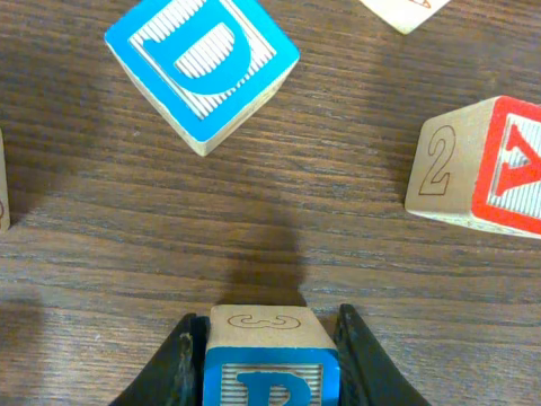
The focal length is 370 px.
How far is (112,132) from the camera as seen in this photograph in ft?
0.34

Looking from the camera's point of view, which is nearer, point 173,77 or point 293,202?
point 173,77

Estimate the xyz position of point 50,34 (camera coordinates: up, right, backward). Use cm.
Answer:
(4.8, -6.3, -10.1)

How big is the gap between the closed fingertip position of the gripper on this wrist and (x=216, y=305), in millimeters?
20

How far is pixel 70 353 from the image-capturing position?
0.341 feet

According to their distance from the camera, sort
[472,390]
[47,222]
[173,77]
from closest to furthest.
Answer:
[173,77] → [47,222] → [472,390]

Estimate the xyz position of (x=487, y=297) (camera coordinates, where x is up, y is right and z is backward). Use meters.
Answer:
(-0.032, 0.074, -0.125)

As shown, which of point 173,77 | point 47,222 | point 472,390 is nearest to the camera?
point 173,77

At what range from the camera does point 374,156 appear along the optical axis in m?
0.12

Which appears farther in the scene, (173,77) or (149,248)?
(149,248)

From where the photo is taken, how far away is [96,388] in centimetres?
10.5

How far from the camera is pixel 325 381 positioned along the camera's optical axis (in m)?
0.08

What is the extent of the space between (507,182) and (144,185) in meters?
0.10

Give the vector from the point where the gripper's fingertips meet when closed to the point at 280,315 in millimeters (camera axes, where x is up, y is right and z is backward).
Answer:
(3, 6, -5)

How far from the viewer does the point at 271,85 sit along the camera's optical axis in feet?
0.27

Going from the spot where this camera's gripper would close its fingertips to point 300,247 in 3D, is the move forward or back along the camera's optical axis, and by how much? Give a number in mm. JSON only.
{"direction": "forward", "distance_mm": 19}

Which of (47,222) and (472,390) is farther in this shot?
(472,390)

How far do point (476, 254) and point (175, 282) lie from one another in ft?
0.33

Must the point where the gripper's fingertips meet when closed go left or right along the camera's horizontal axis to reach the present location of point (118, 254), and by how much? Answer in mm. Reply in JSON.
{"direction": "left", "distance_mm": 41}

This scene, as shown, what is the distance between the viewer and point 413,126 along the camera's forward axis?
12.0 cm

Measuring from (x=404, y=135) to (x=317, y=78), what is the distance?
0.03 meters

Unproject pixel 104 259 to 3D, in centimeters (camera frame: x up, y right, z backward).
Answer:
(-1.7, -4.8, -10.5)

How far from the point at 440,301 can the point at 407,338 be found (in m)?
0.02

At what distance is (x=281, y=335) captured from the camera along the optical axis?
0.09m

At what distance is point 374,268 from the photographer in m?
0.12

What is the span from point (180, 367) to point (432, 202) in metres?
0.08

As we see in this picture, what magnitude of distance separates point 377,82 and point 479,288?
0.08 metres
